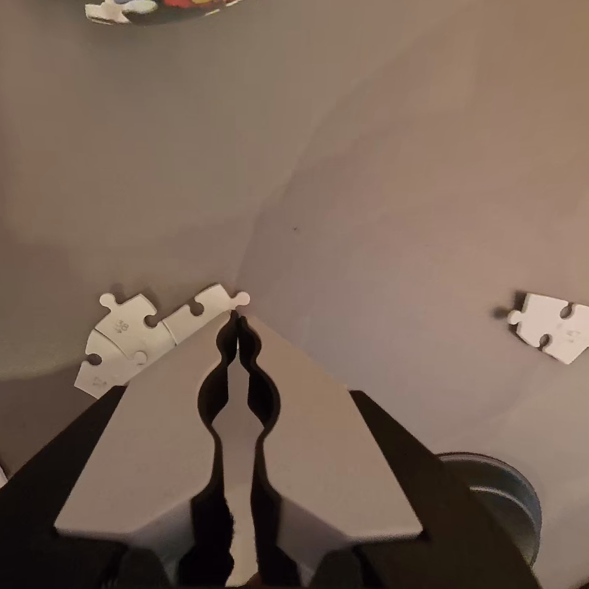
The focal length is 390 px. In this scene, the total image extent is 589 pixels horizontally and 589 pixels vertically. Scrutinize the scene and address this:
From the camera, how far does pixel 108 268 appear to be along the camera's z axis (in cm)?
14.4

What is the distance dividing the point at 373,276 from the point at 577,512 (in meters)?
0.16

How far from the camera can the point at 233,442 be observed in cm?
16.2

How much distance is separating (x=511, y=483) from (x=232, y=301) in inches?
5.87

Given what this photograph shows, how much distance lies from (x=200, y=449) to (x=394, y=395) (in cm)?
11.6

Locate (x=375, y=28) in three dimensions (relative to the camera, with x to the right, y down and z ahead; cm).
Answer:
(2.4, -8.5, 14.9)

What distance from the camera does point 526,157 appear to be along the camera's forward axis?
164 millimetres

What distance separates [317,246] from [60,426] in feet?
0.43

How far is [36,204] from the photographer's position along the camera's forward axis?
137 millimetres

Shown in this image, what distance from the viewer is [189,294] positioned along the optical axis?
0.15 metres

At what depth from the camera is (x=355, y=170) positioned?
15.5 cm

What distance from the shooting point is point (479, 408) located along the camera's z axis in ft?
0.58

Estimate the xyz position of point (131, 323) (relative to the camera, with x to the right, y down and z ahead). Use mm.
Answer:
(-66, 12, 146)

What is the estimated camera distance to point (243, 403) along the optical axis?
0.16 metres

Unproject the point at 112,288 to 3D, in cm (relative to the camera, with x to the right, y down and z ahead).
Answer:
(-7.2, -0.1, 14.5)

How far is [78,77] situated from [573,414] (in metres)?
0.24

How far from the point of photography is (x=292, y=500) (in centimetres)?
6.4
